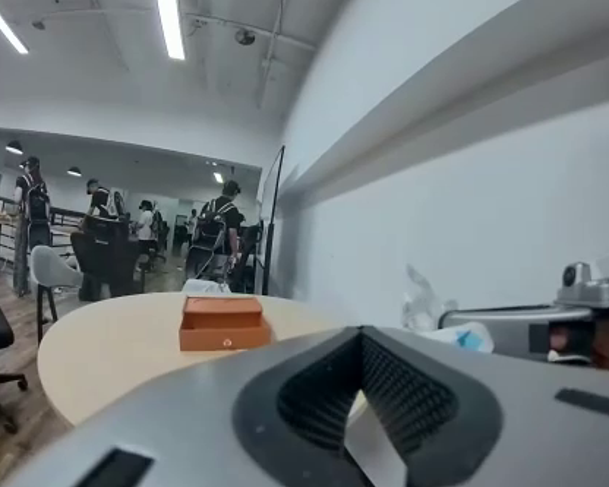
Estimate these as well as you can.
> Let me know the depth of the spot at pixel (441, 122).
51.3cm
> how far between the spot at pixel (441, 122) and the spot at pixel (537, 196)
37.7cm
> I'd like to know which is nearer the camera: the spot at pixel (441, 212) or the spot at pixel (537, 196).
the spot at pixel (537, 196)
